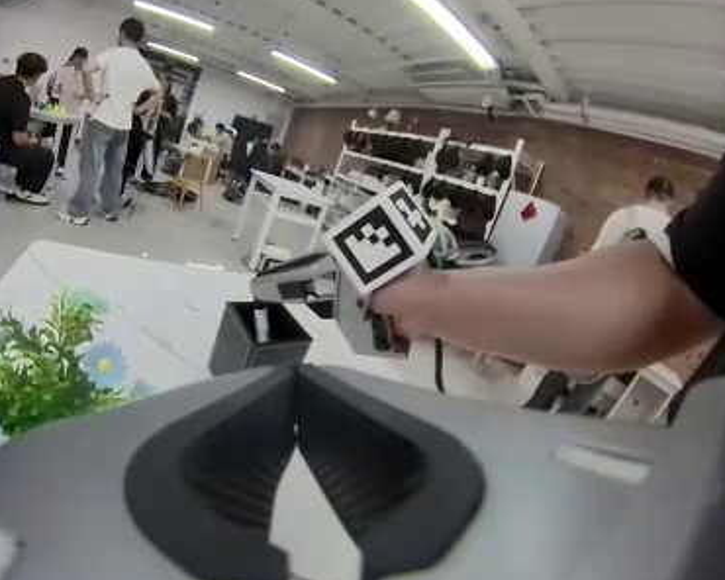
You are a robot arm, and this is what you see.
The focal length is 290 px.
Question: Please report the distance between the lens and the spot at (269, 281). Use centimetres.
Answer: Roughly 30.9 centimetres from the viewpoint.

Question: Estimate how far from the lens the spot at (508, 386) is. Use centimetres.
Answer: The depth is 260.9 centimetres.

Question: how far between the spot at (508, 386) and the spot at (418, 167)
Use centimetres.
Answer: Approximately 273.0 centimetres.

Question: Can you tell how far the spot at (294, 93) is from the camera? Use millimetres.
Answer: It's 4519 millimetres away.

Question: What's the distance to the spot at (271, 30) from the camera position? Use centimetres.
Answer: 335.8 centimetres.

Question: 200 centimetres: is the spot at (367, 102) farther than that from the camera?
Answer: yes

